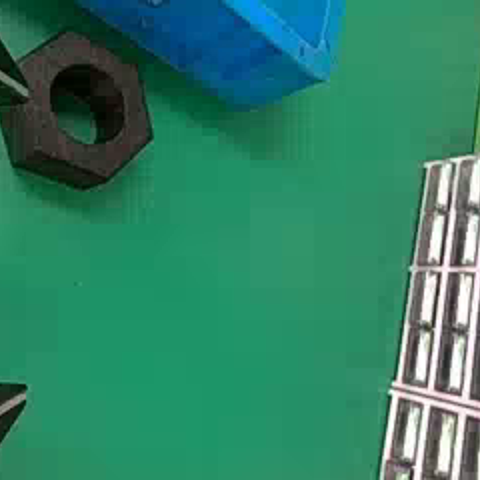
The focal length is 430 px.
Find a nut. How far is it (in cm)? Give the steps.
Location: (129, 129)
Endpoints: (50, 177), (108, 50)
Size in the image = sqrt((108 - 50)**2 + (177 - 50)**2) = 140 px
Real size ~ 9.2 cm
Distance = focal length * real size / size in the image = 430 * 9.2 / 140 = 28.3 cm
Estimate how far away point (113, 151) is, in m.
0.281
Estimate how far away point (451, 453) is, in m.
0.494
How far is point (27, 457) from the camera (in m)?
0.289
